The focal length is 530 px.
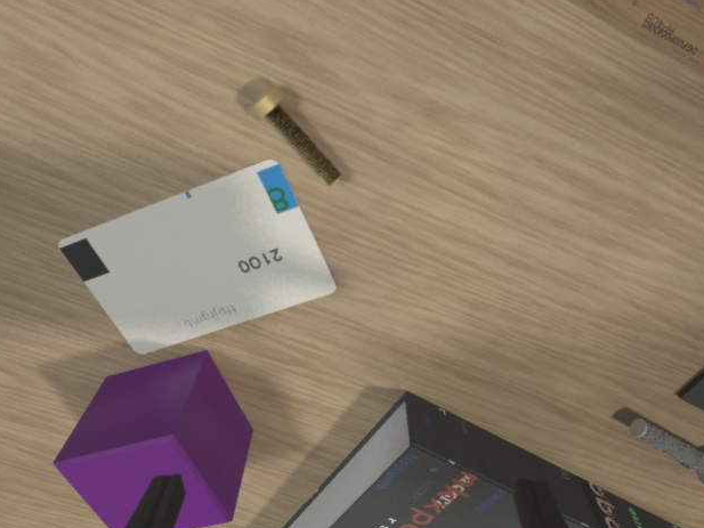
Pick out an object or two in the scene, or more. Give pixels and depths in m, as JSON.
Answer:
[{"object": "card", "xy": [202, 259], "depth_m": 0.187}, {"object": "bolt", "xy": [293, 133], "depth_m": 0.158}, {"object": "cube", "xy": [160, 438], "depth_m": 0.169}]

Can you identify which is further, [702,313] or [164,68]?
[702,313]

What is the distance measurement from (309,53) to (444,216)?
0.067 m

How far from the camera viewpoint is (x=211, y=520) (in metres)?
0.188

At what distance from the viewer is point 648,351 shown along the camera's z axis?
20.6cm

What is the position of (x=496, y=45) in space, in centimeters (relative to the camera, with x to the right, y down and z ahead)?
(4.2, -6.3, 15.3)

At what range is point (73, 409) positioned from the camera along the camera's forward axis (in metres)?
0.225

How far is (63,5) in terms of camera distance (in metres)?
0.149

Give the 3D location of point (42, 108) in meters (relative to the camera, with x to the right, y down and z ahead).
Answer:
(-0.096, -0.048, 0.163)

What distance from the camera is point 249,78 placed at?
158 mm

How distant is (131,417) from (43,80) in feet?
0.372

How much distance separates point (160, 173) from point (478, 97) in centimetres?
10.4

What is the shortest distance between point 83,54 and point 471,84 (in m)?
0.115

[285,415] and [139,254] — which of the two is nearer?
[139,254]

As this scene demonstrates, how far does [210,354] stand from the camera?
0.686 ft

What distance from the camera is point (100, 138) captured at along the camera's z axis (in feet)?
0.550

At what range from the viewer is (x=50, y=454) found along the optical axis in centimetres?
23.9
